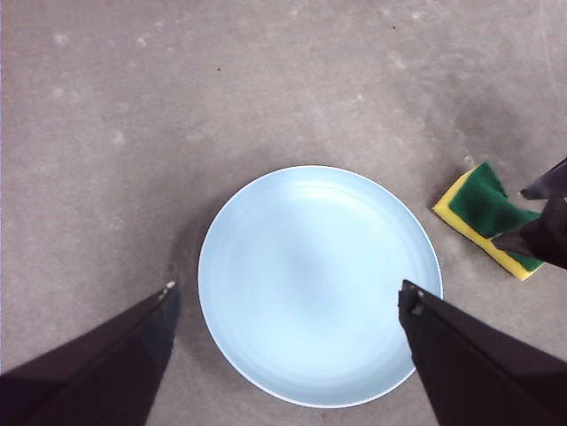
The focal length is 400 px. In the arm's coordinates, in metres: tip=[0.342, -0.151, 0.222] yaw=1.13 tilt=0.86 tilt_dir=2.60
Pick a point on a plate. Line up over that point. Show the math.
Plate: at (310, 252)
Spot straight below the gripper: (263, 372)
Error right in the image ≈ 0.040 m
Error up in the image ≈ 0.101 m
Image right, in the arm's axes = (cos(yaw), sin(yaw)) = (cos(1.13), sin(1.13)) = (0.427, 0.904)
Image up, in the arm's axes = (-sin(yaw), cos(yaw)) = (-0.904, 0.427)
Move = error right × image right + error up × image up = 0.040 × (0.427, 0.904) + 0.101 × (-0.904, 0.427) = (-0.074, 0.079) m
New position = tip + move = (0.342, -0.151) + (-0.074, 0.079) = (0.268, -0.072) m
Length of the move = √((-0.074)² + 0.079²) = 0.108 m
Lined up already (within 0.02 m)? 0.108 ≥ 0.02, so no
